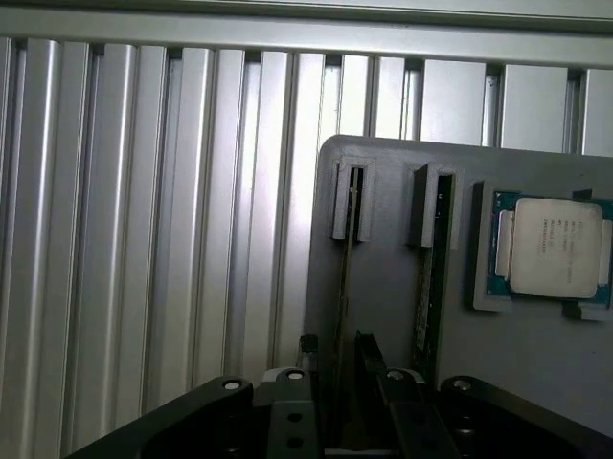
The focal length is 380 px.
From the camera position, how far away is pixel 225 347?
186mm

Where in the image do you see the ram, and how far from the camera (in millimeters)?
(347, 286), 167 millimeters

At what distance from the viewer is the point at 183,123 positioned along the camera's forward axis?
18.7 centimetres

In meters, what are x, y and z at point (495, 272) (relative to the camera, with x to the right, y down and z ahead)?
(0.083, 0.017, 0.163)

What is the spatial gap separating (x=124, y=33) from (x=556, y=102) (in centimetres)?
21.7

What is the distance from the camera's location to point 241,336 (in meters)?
0.187

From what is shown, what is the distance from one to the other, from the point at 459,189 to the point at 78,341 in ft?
0.638

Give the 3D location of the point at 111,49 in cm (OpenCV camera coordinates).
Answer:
(-9.8, -9.4, 18.9)

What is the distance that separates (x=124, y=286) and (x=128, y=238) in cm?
2.4

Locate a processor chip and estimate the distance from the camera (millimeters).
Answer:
(554,250), 161 millimeters

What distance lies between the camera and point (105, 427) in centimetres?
18.6

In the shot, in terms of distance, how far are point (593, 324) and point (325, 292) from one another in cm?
12.6

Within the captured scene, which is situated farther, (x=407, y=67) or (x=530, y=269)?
(x=407, y=67)

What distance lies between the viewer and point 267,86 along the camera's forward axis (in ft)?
0.612

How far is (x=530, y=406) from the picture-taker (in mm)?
87

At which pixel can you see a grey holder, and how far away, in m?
(383,286), 0.177 m

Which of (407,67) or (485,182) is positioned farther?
(407,67)

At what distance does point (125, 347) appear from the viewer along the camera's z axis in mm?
187

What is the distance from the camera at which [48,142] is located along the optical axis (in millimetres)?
189

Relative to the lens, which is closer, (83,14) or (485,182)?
(485,182)
